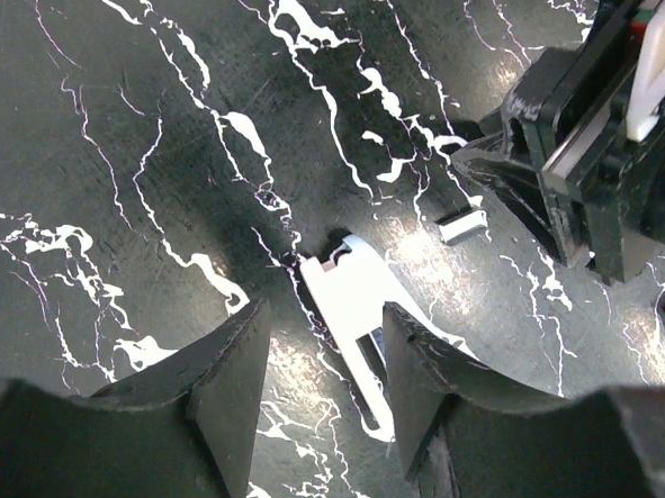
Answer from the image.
<question>Depth reading at the small white strip near (461, 225) (cm)?</question>
<answer>24.3 cm</answer>
<question>Could you estimate how far the point at (106, 317) is from the camera (cm)?</question>
<answer>22.4 cm</answer>
<question>So how much further back is the point at (203, 6) than the point at (116, 394), then (cm)?</question>
<answer>13.8 cm</answer>
<question>Is the camera more than 19 cm away from the point at (251, 398)? (yes/no)</question>
<answer>no</answer>
